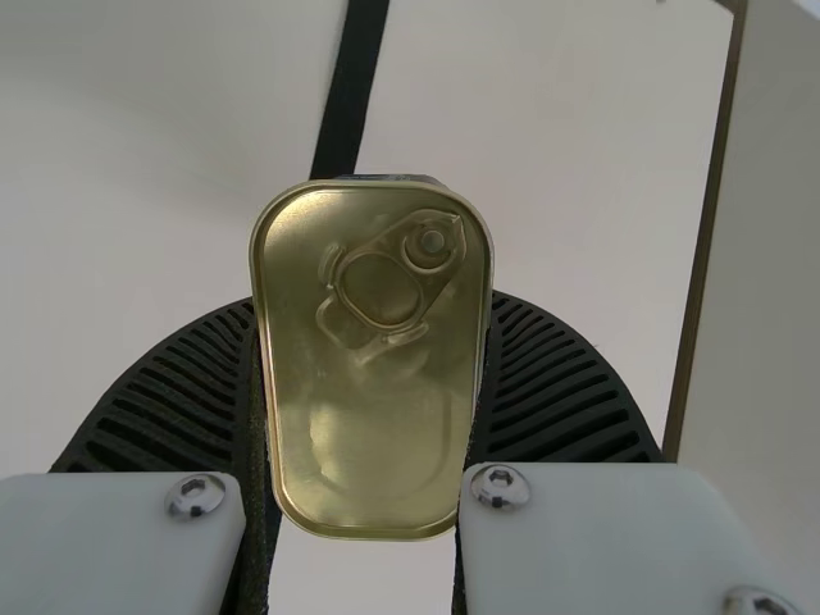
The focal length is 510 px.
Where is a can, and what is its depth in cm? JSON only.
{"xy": [372, 268], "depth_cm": 10.8}
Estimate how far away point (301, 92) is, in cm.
28.4
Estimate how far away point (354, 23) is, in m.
0.293
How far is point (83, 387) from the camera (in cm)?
24.8
